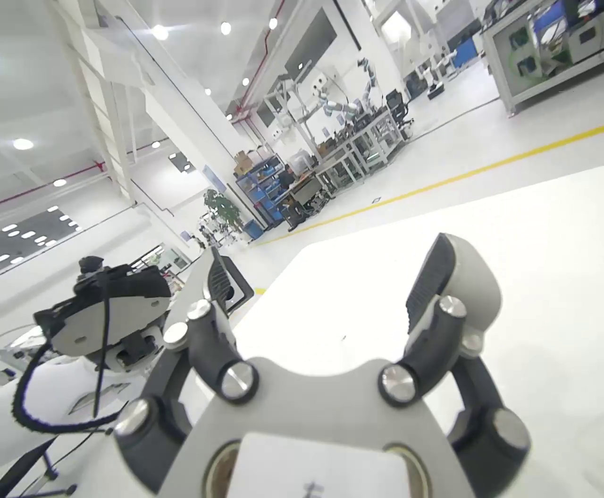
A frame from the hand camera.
Are the camera and pixel <333, 166> separated by more than 3 m? Return JSON.
Answer: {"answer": true}
What's the camera depth reading for pixel <535, 156>? Give it in metres. Round it. Return JSON.
Answer: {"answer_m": 1.6}
How much distance separates the camera from pixel <272, 345>? Give it in metres. Round it. Return JSON.
Answer: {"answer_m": 0.5}
Find out if pixel <299, 57> is farther than 3 m from the camera
Return JSON.
Answer: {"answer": true}
Quick one: pixel <357, 349> nearer the lens than pixel <553, 309>? Return JSON.
Answer: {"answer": false}
